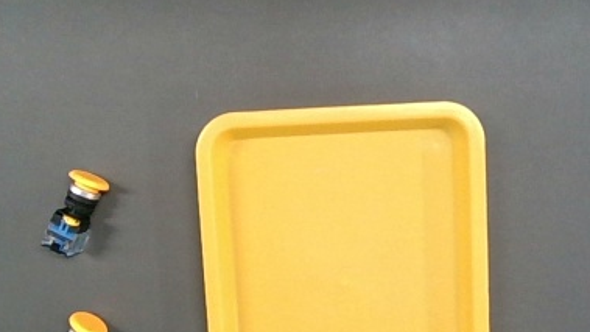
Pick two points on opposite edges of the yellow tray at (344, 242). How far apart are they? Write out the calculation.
Actual size ≈ 26.4 cm
Opposite edges: (206, 288), (486, 274)
Apparent size = √((486 − 206)² + (288 − 274)²) = 280 px
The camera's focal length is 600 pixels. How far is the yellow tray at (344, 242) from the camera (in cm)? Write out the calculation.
Depth = focal length × actual size ÷ apparent size = 600 × 26.4 ÷ 280 = 56.6 cm
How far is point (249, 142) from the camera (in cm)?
58.5
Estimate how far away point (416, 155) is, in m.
0.579
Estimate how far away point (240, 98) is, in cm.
58.5
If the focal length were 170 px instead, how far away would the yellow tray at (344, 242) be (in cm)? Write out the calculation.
Depth = focal length × actual size ÷ apparent size = 170 × 26.4 ÷ 280 = 16.0 cm
